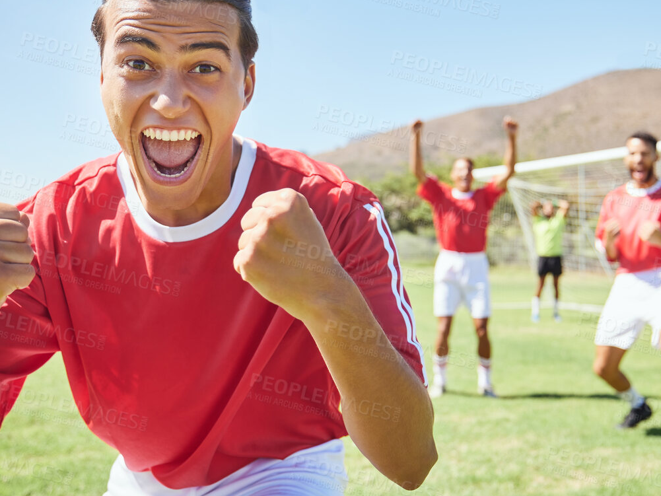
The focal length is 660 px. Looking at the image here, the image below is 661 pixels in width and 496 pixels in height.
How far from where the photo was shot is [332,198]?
1.78m

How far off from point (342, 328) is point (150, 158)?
0.77 m

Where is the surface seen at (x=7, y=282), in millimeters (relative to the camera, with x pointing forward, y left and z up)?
(1394, 642, -69)

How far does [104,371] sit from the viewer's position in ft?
6.09

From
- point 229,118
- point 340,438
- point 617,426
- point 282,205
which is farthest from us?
point 617,426

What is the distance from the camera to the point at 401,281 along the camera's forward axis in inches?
70.5

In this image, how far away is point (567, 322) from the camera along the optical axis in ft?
43.0

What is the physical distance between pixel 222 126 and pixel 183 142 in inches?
4.5

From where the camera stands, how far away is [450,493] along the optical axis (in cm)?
419

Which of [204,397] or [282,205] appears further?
[204,397]

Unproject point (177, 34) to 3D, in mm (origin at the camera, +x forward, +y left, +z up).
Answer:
(1710, 377, 535)

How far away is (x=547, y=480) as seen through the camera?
4.39m

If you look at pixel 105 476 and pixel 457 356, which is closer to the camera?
pixel 105 476

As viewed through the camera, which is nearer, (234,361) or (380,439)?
(380,439)

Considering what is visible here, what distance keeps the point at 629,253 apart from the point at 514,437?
1877 millimetres

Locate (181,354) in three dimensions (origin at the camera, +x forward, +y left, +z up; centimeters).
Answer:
(180, 39, -28)

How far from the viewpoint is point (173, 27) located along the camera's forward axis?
5.63 feet

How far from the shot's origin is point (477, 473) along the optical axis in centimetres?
454

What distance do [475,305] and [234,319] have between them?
6.13 meters

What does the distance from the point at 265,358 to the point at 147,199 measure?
1.73 feet

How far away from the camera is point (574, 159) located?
1413 centimetres

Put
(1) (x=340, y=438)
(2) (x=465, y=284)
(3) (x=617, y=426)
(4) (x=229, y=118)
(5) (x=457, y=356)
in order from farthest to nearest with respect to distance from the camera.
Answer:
(5) (x=457, y=356), (2) (x=465, y=284), (3) (x=617, y=426), (1) (x=340, y=438), (4) (x=229, y=118)

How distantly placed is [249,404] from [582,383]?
649 centimetres
